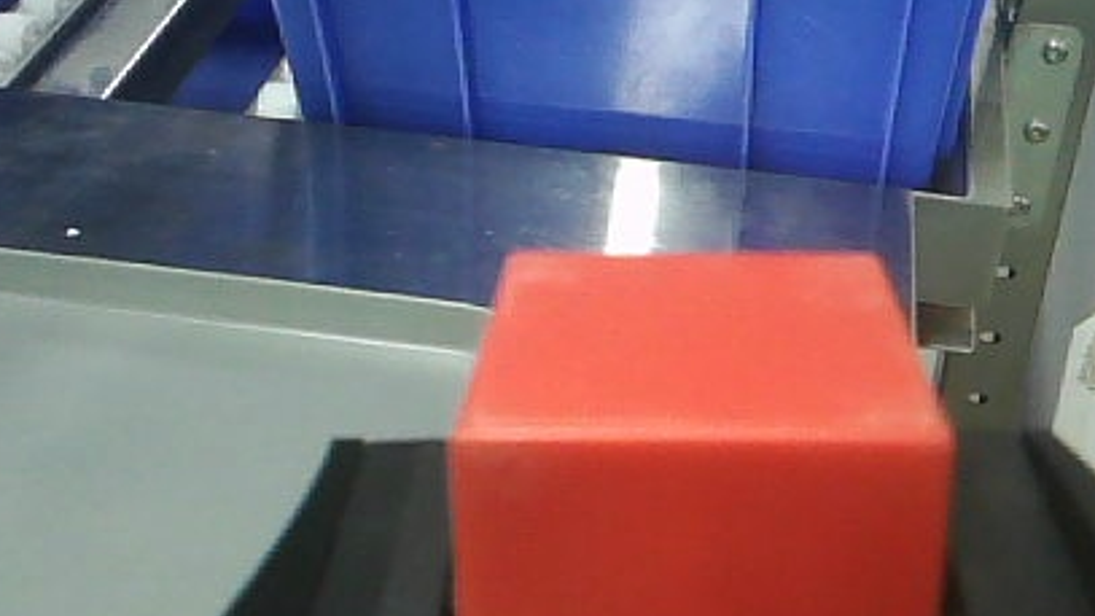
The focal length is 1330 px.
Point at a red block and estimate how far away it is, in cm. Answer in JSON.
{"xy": [703, 493], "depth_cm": 8.6}
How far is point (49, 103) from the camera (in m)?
0.64
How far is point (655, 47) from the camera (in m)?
0.60
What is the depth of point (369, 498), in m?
0.10
